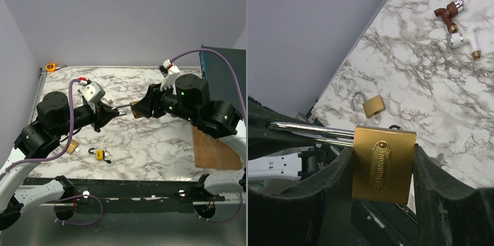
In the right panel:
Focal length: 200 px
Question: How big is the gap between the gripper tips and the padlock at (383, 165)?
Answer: About 11mm from the padlock at (383, 165).

